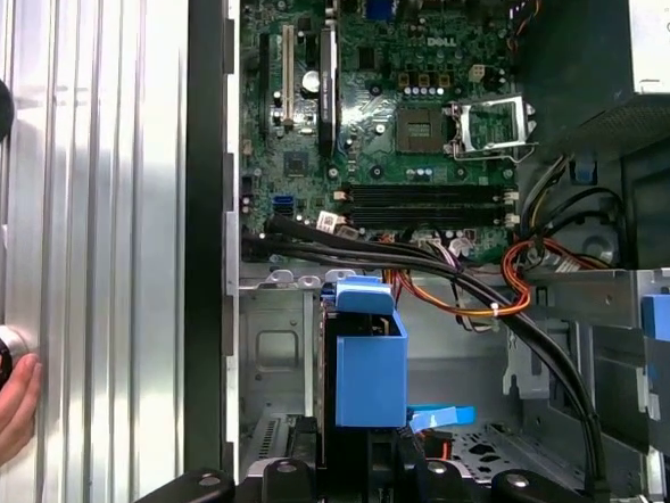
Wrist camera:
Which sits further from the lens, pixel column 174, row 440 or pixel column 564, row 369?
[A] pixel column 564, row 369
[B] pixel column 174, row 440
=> B
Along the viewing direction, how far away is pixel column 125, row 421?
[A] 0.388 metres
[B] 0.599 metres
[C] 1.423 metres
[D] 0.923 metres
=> A
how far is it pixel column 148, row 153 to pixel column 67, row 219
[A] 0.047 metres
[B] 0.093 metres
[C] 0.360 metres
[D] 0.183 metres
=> B
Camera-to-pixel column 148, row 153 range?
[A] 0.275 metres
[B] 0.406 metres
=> B
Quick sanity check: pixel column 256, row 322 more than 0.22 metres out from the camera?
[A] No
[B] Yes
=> B
